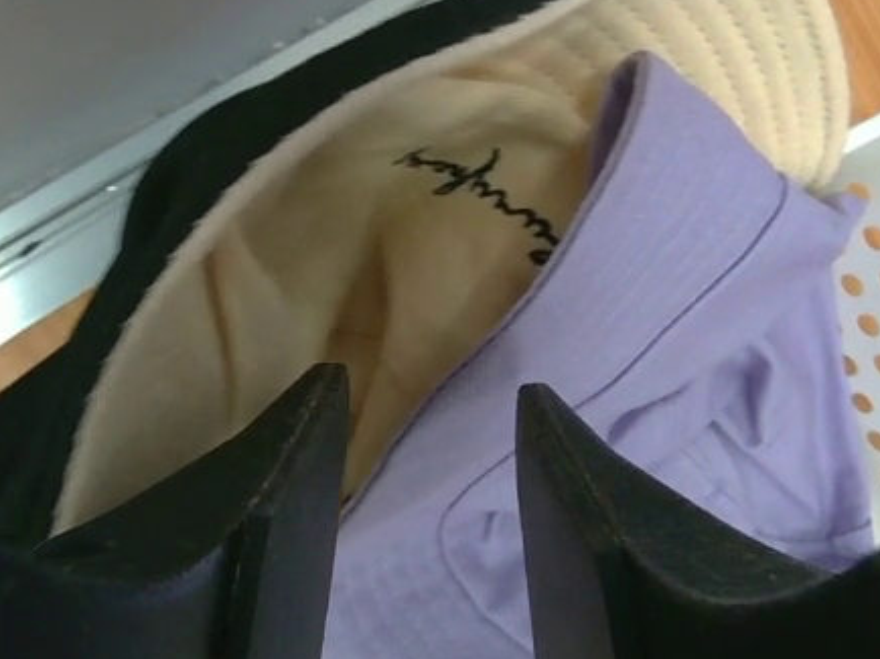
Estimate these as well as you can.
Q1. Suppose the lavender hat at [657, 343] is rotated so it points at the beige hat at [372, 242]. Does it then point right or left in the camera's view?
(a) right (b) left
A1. b

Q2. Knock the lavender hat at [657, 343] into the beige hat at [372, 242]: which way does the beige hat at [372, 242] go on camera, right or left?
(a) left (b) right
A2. a

